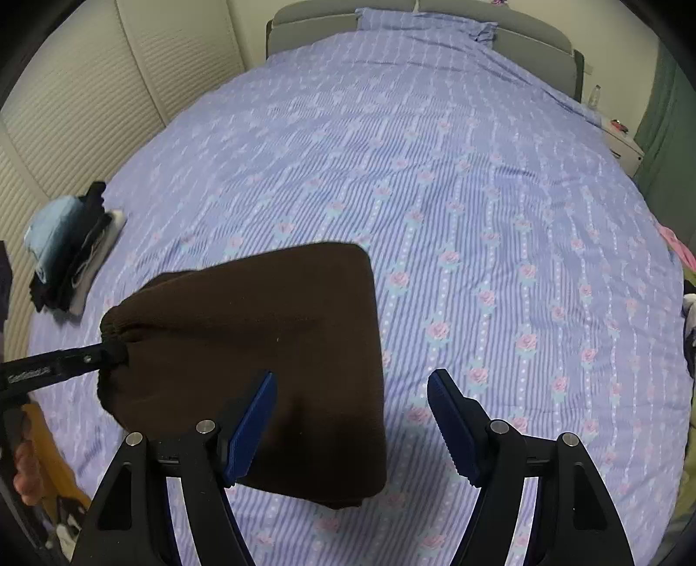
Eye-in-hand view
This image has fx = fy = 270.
(1) Give the depth of the surface at [253, 399] relative to the camera. Report lengths in m.
Solution: 0.091 m.
(2) Give the depth of the surface at [463, 123] relative to the camera. Report lengths in m.
Solution: 0.421 m.
(3) Give the depth of the surface at [215, 165] relative to the camera. Report lengths in m.
Solution: 0.432 m.
(4) Give the depth of the surface at [560, 426] relative to the camera. Report lengths in m.
Solution: 0.193 m.
